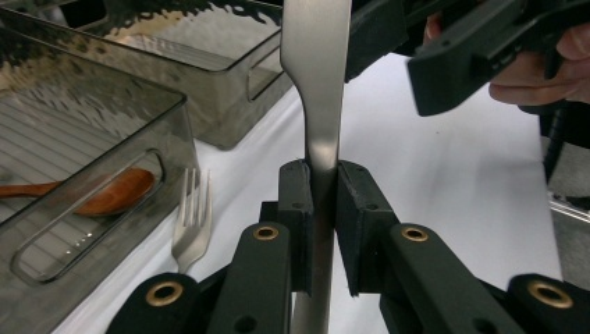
- the fork/the table knife farther from lens: the fork
- the fork est. width: 2.3 cm
